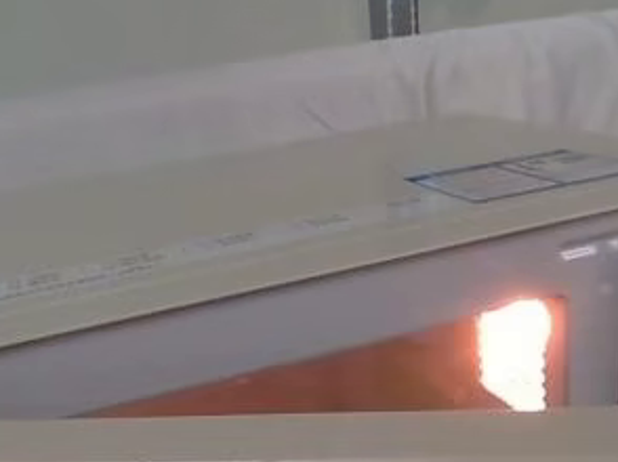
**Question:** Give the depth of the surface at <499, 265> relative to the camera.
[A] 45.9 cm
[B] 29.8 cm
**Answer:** [B]

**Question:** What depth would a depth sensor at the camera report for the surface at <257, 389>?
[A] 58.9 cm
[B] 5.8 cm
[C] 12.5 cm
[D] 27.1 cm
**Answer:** [D]

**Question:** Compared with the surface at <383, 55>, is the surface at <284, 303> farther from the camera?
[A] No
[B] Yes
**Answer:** [A]

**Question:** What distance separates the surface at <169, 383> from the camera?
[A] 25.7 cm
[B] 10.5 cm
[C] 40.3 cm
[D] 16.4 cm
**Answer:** [A]

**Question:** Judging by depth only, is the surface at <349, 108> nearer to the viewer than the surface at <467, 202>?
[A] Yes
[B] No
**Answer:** [B]

